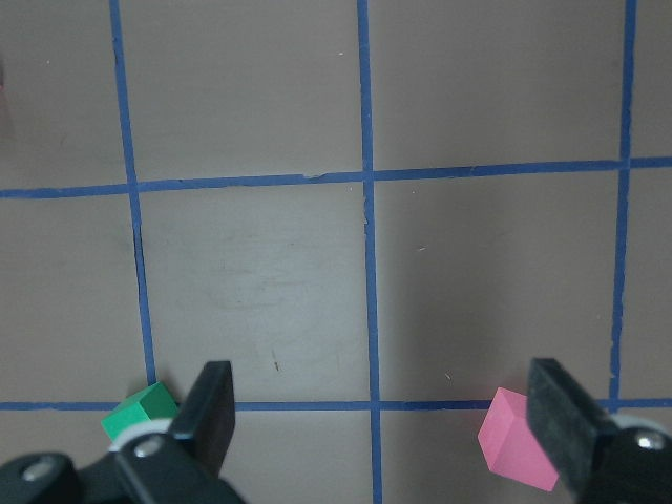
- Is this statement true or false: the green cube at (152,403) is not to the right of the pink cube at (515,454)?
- true
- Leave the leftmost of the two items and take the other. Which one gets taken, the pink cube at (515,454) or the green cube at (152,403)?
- the pink cube
